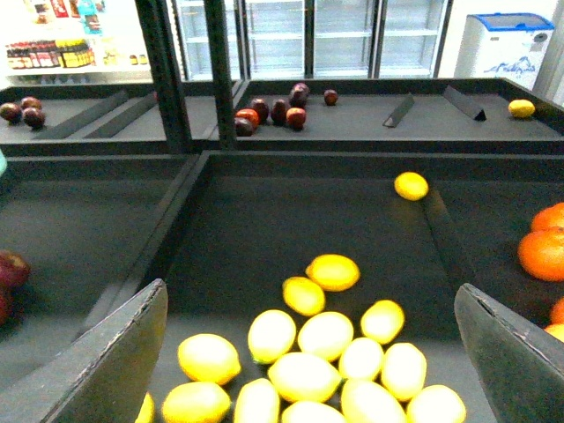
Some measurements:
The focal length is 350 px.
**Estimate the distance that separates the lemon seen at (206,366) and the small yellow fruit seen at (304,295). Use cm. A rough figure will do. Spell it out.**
nineteen centimetres

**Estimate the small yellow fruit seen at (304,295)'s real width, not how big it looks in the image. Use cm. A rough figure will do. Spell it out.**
seven centimetres

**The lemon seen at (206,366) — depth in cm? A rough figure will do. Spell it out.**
forty-five centimetres

